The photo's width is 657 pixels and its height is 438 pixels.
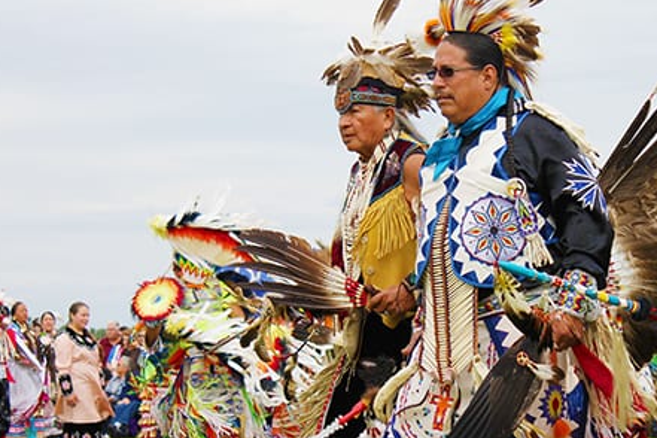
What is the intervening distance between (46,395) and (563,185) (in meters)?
13.9

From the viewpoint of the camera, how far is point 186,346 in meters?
12.0

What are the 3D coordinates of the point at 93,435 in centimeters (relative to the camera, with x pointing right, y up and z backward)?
(-251, -231, -1531)

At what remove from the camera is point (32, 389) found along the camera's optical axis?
55.3 feet

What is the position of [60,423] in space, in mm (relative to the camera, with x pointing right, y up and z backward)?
(-2901, -2220, -15582)

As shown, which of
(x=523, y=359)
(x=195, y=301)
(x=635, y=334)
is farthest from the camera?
(x=195, y=301)

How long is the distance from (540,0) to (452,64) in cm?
38

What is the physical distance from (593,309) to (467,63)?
99 centimetres

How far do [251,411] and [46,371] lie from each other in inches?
242

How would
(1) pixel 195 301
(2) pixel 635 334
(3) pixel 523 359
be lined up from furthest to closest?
(1) pixel 195 301, (2) pixel 635 334, (3) pixel 523 359

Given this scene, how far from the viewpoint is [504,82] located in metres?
4.80

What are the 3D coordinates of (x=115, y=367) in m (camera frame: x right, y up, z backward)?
(-3.03, -2.11, -20.47)

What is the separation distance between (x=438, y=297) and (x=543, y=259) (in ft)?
1.21

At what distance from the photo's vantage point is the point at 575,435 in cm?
446

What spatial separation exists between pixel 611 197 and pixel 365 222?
0.95 meters

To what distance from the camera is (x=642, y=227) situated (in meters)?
5.27

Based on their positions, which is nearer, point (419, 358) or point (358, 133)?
point (419, 358)

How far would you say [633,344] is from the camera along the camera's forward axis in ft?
16.6

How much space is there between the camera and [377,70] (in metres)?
5.69

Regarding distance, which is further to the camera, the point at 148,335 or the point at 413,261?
the point at 148,335

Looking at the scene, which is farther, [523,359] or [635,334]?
[635,334]

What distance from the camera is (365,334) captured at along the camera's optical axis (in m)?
5.73

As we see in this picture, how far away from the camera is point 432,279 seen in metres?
4.65
